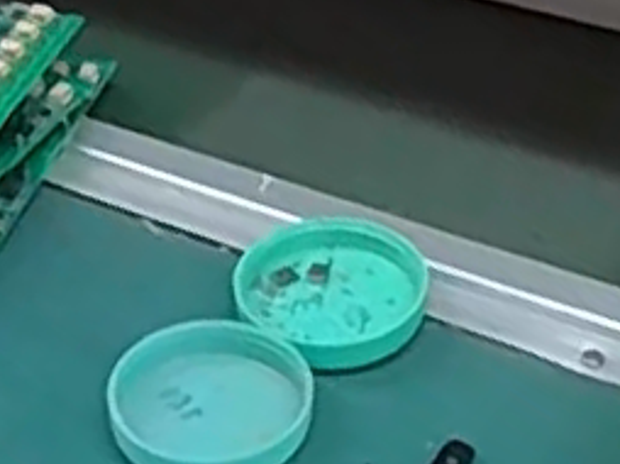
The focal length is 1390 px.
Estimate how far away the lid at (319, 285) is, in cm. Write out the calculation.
Edges: (231, 293), (429, 293)
Physical size ≈ 7.0 cm
Apparent size = 429 - 231 = 198 px
Depth = focal length · physical size / apparent size = 1390 · 7.0 / 198 = 49.1 cm
